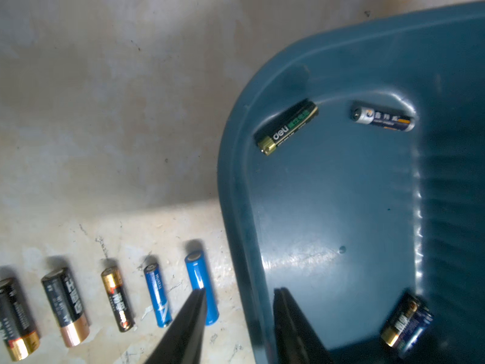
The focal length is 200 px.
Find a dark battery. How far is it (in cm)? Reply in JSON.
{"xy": [61, 291], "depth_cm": 12.9}
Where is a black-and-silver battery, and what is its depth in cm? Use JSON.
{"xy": [364, 115], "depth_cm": 13.6}
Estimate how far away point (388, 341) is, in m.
0.17
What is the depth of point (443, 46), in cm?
9.0
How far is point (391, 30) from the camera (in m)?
0.07
